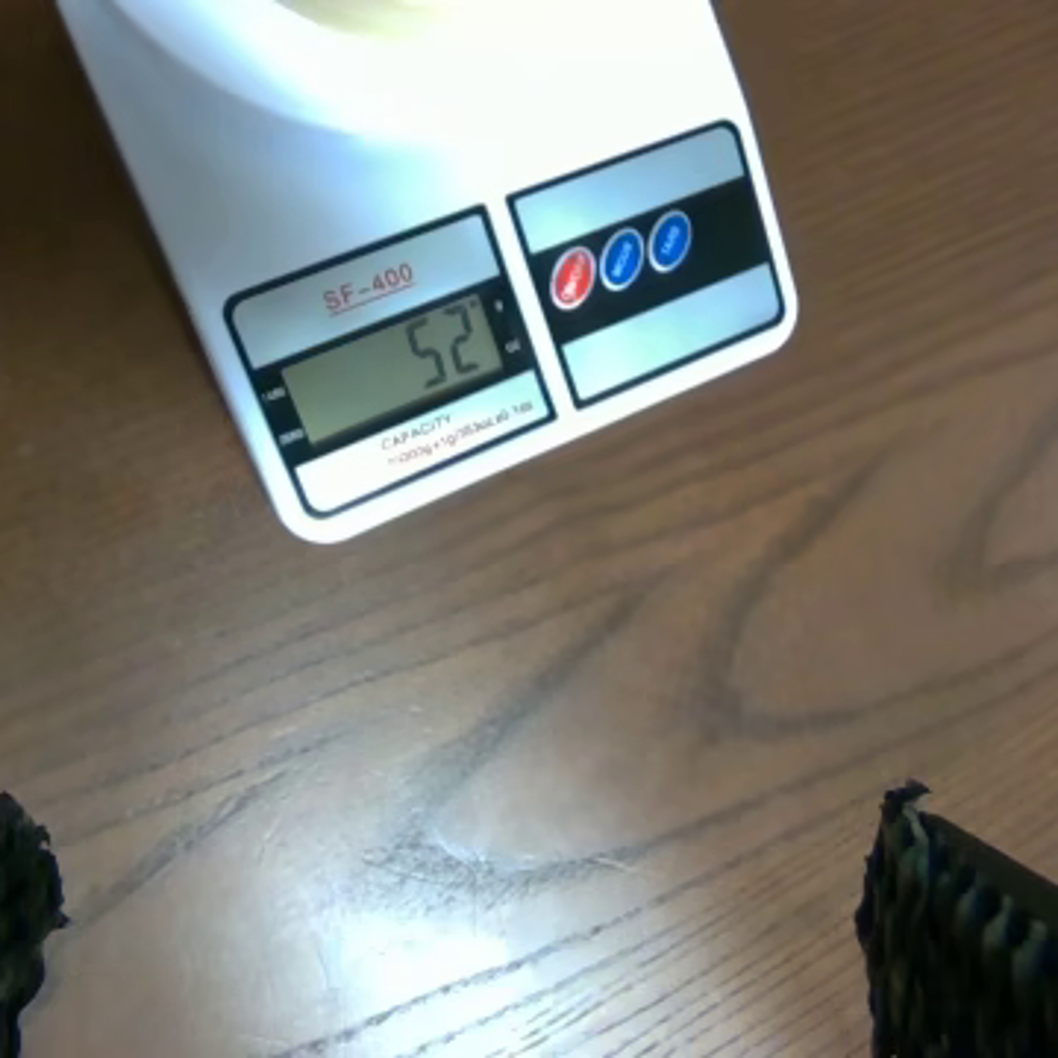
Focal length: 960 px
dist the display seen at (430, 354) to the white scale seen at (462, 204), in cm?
3.6
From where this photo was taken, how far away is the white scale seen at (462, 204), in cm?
22.7
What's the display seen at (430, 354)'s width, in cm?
1.9
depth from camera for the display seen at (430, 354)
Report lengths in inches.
9.1
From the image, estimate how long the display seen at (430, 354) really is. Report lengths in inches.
2.0
